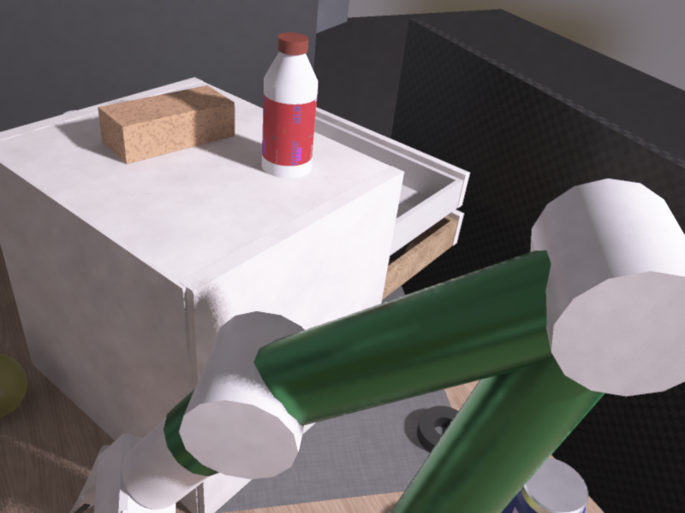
how about the point at <22, 176>, is it farther than 40 cm from the camera
True or false? True
how about the bottle at <288, 109>, is it farther than 200 cm from the camera
True or false? False
how about the box at <166, 123>, is it farther than 90 cm from the camera
True or false? False
how about the point at <110, 244>, is it farther than 30 cm from the camera
True or false? True
how about the point at <91, 386>, is it farther than 200 cm from the camera
True or false? False
